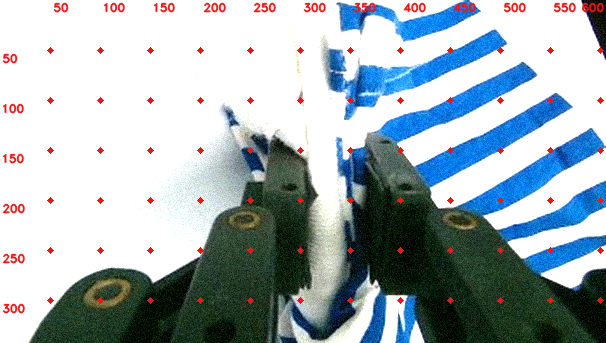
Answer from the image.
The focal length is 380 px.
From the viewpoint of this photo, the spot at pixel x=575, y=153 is 0.24m away.
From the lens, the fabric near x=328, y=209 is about 0.09m away.
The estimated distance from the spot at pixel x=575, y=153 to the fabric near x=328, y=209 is 0.23m.
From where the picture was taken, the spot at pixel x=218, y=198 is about 0.14m away.
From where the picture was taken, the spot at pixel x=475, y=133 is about 0.21m away.
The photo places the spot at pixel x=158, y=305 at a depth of 0.06m.
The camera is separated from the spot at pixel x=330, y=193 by 0.09m.
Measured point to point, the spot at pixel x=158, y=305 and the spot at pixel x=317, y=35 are 0.07m apart.
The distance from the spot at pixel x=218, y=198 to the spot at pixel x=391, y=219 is 0.07m.
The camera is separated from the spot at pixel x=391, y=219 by 0.08m.
